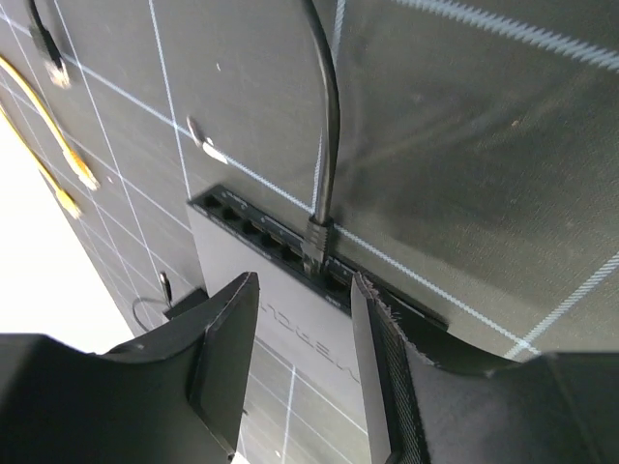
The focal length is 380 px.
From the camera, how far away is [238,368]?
110 mm

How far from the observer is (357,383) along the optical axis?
0.699ft

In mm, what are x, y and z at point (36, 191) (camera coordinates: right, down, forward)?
(-450, -65, 613)

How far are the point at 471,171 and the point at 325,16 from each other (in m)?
0.071

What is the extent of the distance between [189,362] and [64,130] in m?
0.409

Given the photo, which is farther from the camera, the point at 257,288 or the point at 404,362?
the point at 257,288

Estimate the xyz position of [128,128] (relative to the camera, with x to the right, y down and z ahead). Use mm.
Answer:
(-135, -76, 278)

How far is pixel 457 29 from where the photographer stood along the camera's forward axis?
10.4cm

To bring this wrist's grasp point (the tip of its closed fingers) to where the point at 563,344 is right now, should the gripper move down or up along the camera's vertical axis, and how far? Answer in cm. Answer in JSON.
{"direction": "down", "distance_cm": 2.4}

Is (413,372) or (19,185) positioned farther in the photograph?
(19,185)

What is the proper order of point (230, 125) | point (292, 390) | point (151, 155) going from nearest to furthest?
point (230, 125) < point (151, 155) < point (292, 390)

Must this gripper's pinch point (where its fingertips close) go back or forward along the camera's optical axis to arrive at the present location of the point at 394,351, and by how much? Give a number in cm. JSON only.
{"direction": "back", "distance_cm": 6.7}

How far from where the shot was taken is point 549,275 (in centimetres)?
12.8

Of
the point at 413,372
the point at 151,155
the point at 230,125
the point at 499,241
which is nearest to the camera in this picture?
the point at 413,372

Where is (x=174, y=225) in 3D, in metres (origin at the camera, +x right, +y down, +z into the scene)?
(-0.118, -0.005, 0.328)

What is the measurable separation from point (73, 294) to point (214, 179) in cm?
71.4

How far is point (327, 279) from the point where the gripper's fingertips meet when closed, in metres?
0.043

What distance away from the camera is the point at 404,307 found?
103mm

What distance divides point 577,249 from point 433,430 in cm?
9.0

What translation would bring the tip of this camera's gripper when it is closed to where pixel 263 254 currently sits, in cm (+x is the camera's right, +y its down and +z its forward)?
(-2.2, -0.6, 5.0)

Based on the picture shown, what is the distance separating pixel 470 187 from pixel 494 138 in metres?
0.019

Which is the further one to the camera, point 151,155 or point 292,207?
point 151,155

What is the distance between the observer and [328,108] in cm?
13.6

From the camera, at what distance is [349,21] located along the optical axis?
123 mm

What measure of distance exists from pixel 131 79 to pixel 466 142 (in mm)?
209

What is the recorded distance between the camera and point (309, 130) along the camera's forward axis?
0.532 ft

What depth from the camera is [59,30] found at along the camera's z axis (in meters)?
0.260
